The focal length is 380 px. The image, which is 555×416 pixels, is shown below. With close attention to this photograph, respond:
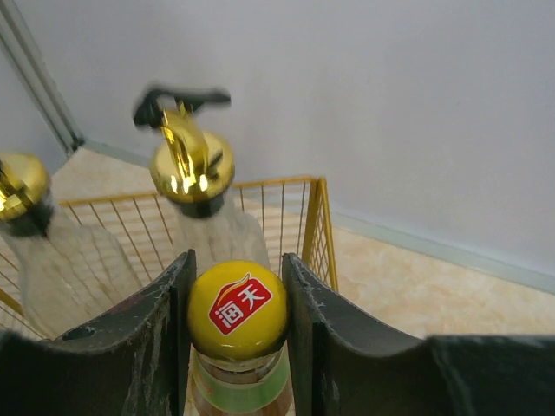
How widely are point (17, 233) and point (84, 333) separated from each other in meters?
0.112

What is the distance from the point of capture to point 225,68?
42.3cm

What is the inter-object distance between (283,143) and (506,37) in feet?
0.810

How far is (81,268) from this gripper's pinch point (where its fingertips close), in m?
0.094

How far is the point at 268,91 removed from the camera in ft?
1.395

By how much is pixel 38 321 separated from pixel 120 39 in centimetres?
37.2

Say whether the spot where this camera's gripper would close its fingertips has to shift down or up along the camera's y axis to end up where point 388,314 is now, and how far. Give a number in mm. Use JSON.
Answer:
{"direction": "down", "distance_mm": 97}

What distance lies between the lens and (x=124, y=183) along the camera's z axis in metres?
0.542

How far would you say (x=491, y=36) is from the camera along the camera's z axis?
1.019ft

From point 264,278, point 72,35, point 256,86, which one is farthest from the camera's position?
point 72,35

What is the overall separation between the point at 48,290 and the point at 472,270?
1.476ft

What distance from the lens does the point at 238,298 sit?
0.112 m

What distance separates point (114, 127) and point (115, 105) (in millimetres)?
50

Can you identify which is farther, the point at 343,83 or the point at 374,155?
the point at 374,155

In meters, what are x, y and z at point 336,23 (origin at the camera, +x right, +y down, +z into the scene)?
(0.053, -0.167, 0.344)

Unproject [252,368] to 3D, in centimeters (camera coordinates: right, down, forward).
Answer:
(-0.8, 5.1, 11.8)

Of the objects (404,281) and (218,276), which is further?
(404,281)

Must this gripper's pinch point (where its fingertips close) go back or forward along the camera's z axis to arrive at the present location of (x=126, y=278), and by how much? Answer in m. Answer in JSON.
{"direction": "forward", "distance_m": 0.063}

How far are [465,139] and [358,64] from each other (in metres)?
0.131

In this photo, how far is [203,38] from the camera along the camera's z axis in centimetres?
40.2

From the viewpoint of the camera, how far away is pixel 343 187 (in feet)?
1.614

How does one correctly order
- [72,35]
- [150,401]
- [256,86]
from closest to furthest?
1. [150,401]
2. [256,86]
3. [72,35]

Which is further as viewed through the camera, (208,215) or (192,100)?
(208,215)

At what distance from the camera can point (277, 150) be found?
1.595ft

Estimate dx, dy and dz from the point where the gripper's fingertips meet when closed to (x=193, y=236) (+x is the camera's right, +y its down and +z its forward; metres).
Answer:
(-0.025, -0.008, 0.027)

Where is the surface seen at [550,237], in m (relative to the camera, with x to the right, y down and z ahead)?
(0.301, 0.032, 0.434)

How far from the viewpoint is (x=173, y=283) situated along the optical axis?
0.105m
